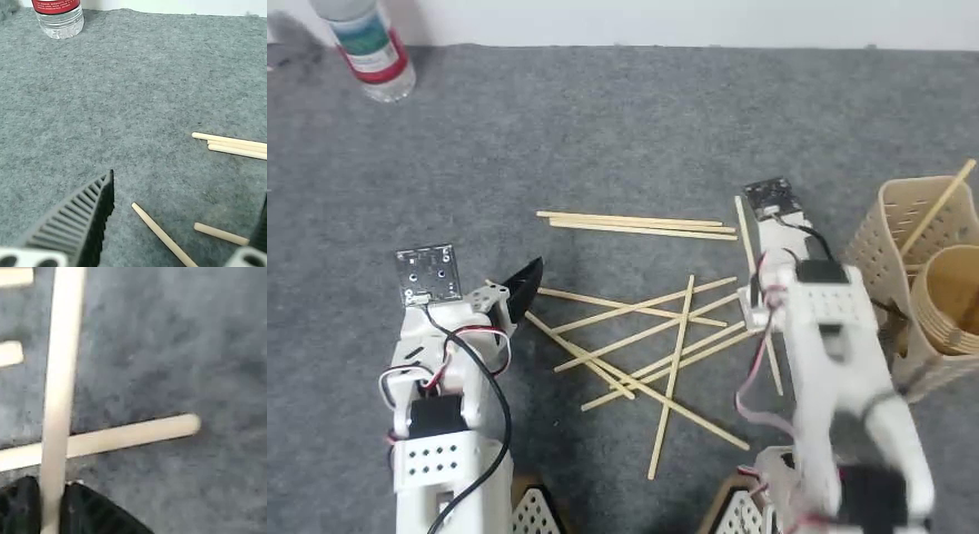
The distance from the camera to point (110,274) is 5.5 inches.
The image puts point (11,318) at a depth of 5.5 inches.
Looking at point (20,458) and point (82,499), the one further back is point (20,458).
Seen from the camera, point (232,357) lies at a depth of 5.8 inches.
Point (223,527) is at a depth of 6.3 inches.
Point (172,513) sits 6.2 inches from the camera.
